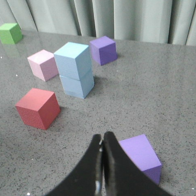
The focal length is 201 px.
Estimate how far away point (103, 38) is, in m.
0.634
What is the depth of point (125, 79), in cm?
56.2
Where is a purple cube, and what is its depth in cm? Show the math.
Position in the image: (141, 155)
Opposite edges: (131, 137), (159, 183)
Size in pixels = sqrt((159 - 131)**2 + (183 - 137)**2) = 54 px
True size ~ 8.3 cm
Distance from the camera = focal length * true size / size in pixels = 201 * 8.3 / 54 = 30.9 cm
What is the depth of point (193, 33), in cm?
64.4
